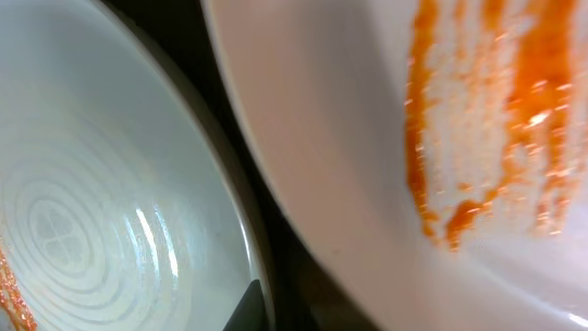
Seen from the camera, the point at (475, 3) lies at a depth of 63 mm.
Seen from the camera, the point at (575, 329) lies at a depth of 80 mm.
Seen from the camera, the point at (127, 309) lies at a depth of 126 mm.
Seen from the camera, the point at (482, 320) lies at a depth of 85 mm.
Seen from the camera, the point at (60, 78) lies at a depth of 101 mm.
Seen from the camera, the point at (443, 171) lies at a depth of 75 mm.
